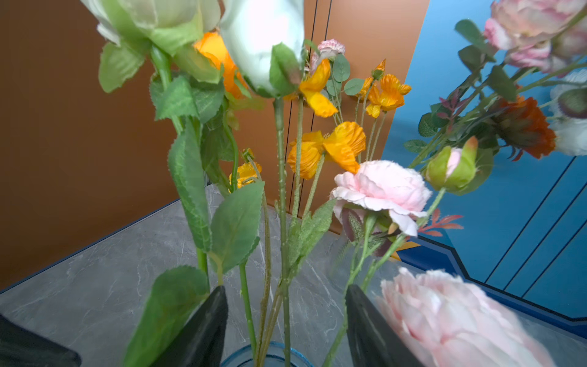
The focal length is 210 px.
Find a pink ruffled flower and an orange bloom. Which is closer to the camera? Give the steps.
Pink ruffled flower: pixel (386, 186), depth ≈ 14.4 cm
Orange bloom: pixel (341, 146), depth ≈ 17.1 cm
Depths: 14.4 < 17.1
Answer: pink ruffled flower
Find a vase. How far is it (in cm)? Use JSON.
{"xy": [245, 354], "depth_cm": 17.0}
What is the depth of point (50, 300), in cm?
39.2
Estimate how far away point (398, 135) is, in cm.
51.2
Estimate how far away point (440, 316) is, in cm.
9.0
